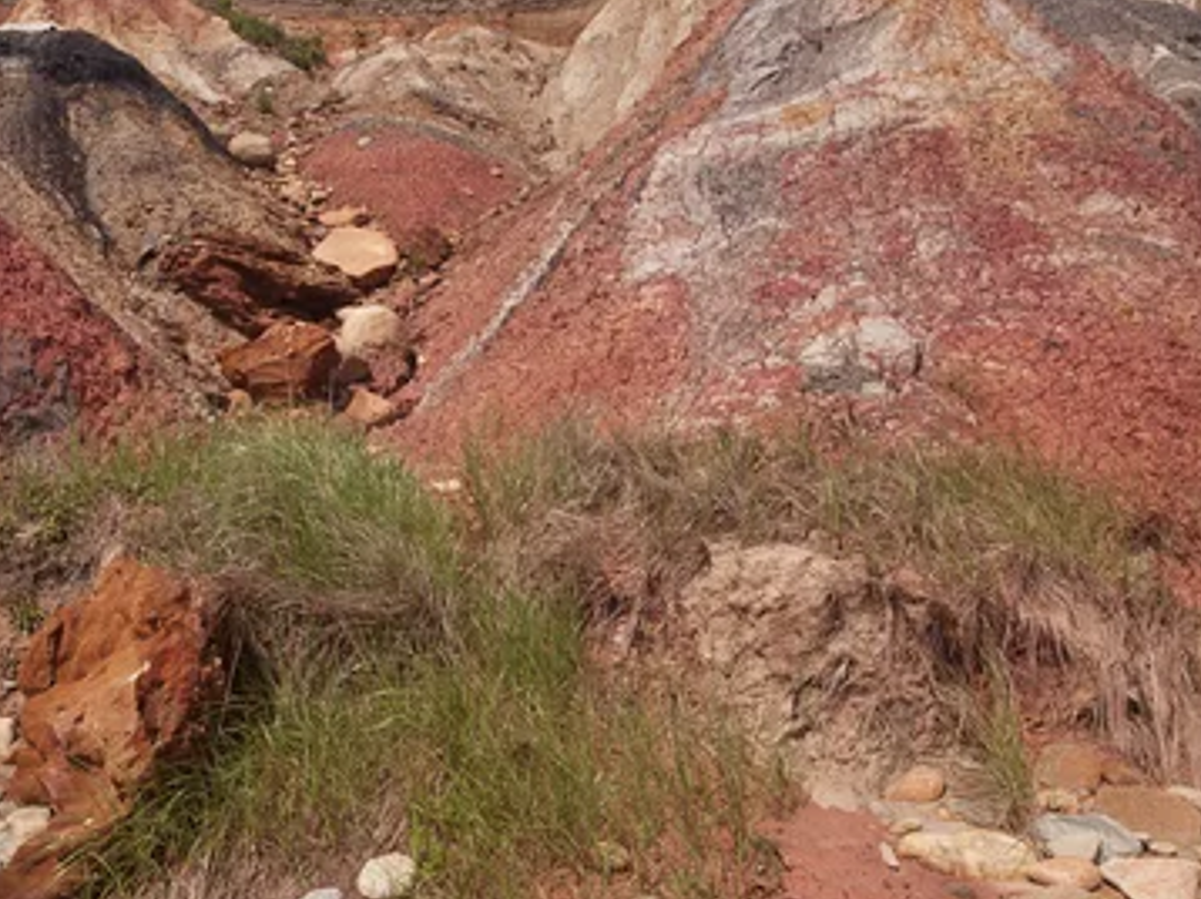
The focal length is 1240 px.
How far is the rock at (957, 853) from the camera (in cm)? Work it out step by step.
Edge pixels: (897, 840), (1033, 863)
Actual size: about 33.4 cm
Apparent size = sqrt((1033 - 897)^2 + (863 - 840)^2) = 138 px
Distance = focal length * actual size / apparent size = 1240 * 33.4 / 138 = 300.1 cm
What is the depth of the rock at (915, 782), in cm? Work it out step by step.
Edge pixels: (885, 785), (948, 785)
Actual size: about 17.0 cm
Apparent size = 948 - 885 = 63 px
Distance = focal length * actual size / apparent size = 1240 * 17.0 / 63 = 334.6 cm
